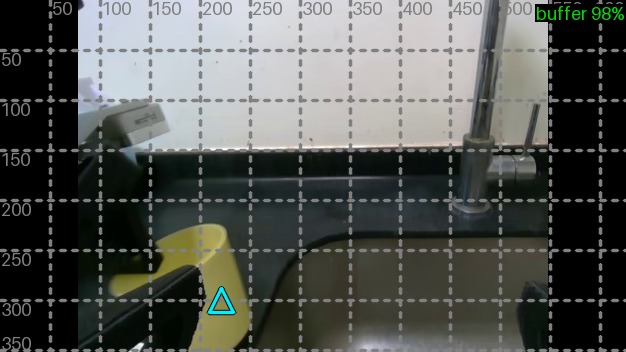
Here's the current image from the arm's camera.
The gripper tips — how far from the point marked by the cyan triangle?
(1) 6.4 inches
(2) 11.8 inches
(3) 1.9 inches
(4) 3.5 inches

1

